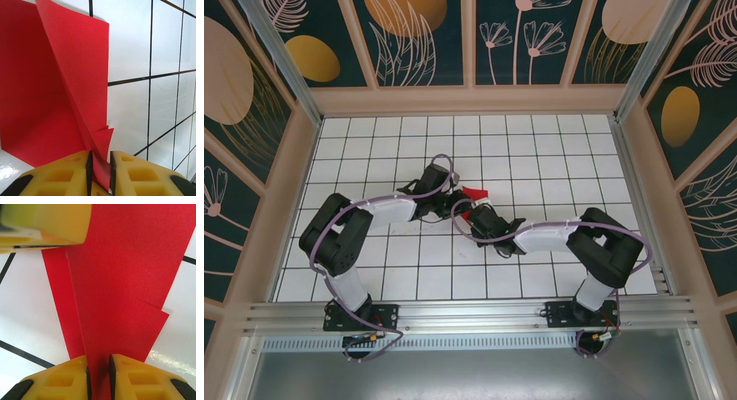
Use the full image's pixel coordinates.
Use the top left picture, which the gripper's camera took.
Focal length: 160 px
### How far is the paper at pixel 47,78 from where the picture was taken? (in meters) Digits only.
0.115

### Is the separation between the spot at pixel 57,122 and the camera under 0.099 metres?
No.

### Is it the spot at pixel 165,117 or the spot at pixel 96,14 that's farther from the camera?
spot at pixel 165,117

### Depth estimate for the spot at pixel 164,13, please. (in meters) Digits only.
0.219

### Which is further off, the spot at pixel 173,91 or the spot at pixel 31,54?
spot at pixel 173,91

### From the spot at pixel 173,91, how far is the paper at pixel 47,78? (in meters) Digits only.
0.230

